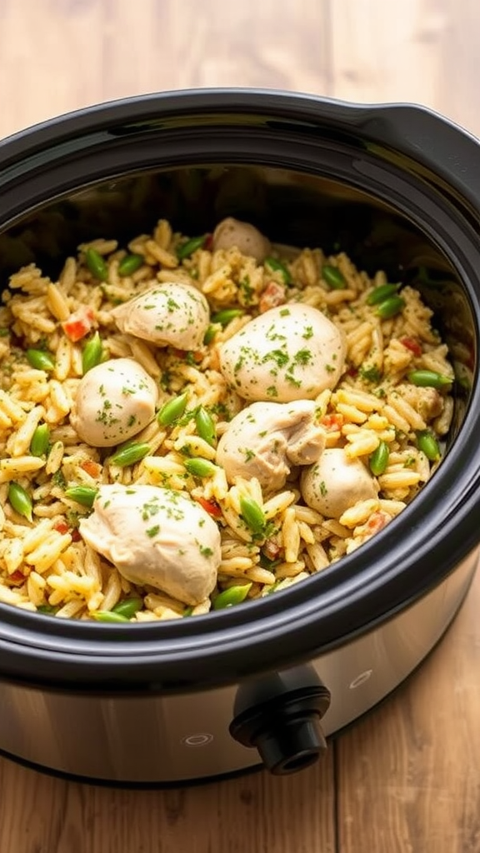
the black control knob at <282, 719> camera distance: 33.4 inches
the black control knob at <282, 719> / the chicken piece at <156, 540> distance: 4.5 inches
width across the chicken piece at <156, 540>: 2.1 inches
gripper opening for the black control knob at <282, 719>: 1.6 inches
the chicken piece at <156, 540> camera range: 34.9 inches
